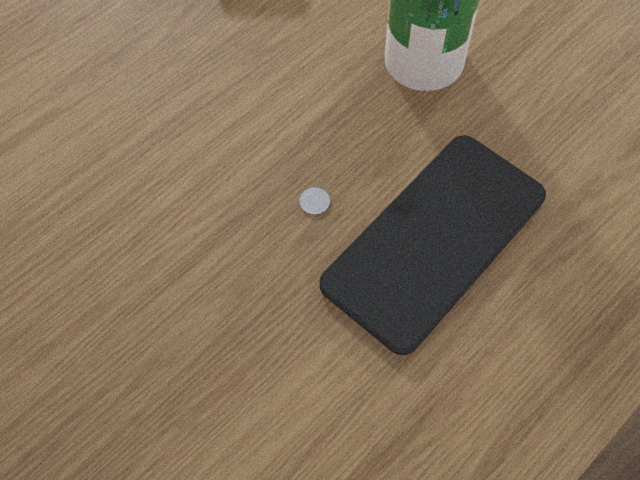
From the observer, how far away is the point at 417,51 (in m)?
0.520

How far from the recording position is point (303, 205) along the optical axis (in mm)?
511

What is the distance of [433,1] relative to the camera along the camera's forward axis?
476 millimetres

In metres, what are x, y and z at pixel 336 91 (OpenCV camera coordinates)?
(0.012, -0.110, 0.556)

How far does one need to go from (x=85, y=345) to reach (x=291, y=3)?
309mm

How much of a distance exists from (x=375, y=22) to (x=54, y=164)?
0.865 feet

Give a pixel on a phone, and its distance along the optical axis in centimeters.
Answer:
(431, 243), 49.0 centimeters

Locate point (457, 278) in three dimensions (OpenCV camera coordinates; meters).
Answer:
(0.087, 0.024, 0.478)

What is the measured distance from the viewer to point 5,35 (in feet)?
1.921

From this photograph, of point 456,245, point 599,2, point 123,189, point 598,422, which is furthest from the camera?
point 599,2

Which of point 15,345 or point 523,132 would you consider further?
point 523,132

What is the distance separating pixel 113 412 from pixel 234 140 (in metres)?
0.205

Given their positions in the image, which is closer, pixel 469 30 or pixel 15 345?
pixel 15 345

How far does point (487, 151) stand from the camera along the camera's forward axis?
0.521m

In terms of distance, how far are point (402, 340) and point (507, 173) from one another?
0.142 m

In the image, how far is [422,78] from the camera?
0.543m

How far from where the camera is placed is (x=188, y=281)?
48.9cm

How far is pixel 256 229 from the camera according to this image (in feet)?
1.658
